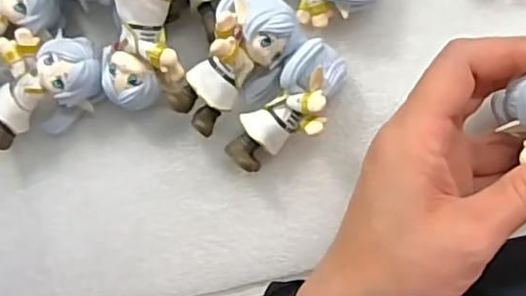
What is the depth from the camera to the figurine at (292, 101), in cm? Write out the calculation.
Edge pixels: (337, 54), (239, 168)
Physical size parallel to the image plane: about 6.5 cm
Apparent size = sqrt((337 - 239)^2 + (168 - 54)^2) = 150 px
Focal length: about 600 px
Depth = focal length * physical size / apparent size = 600 * 6.5 / 150 = 26.0 cm
